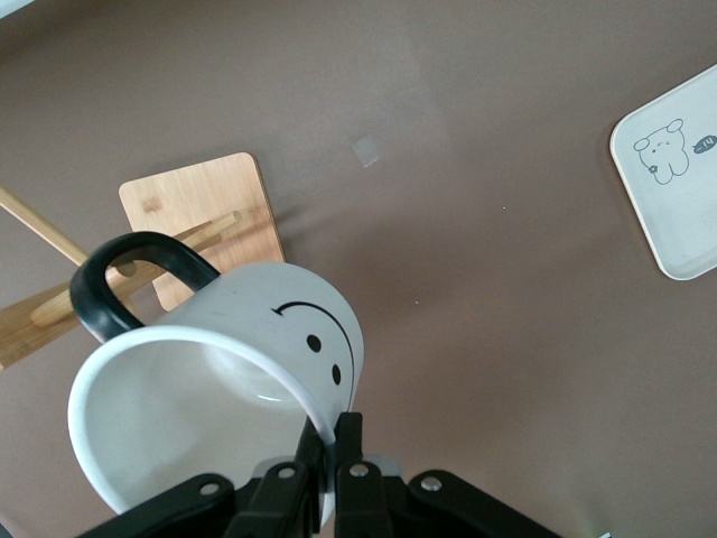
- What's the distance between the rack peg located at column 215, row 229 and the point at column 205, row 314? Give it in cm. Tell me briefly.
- About 36.9 cm.
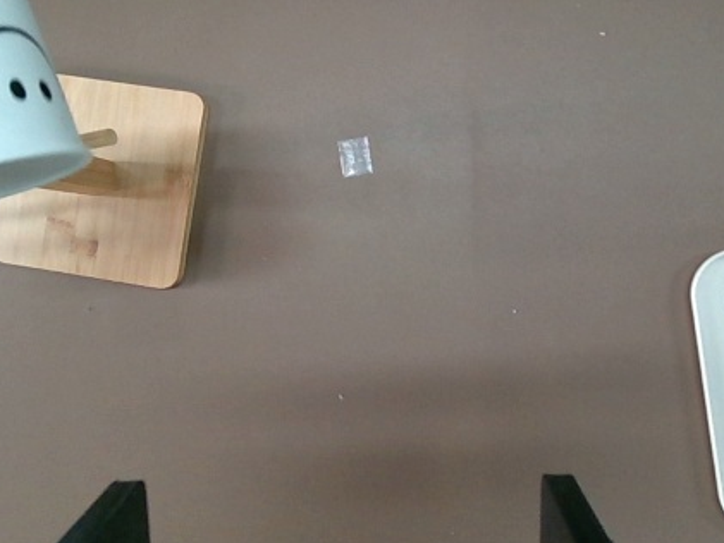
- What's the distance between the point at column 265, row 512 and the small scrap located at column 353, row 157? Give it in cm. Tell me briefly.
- About 29.5 cm.
